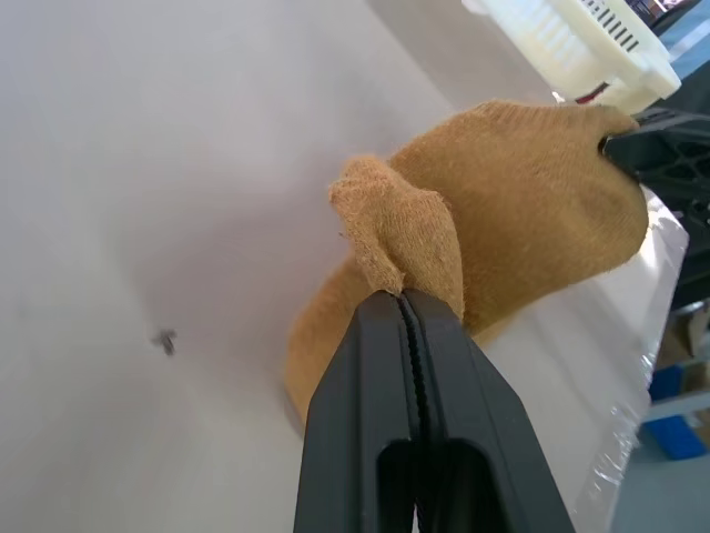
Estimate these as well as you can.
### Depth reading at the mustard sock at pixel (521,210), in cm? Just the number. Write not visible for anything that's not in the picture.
14.5

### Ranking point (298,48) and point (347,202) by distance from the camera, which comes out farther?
point (298,48)

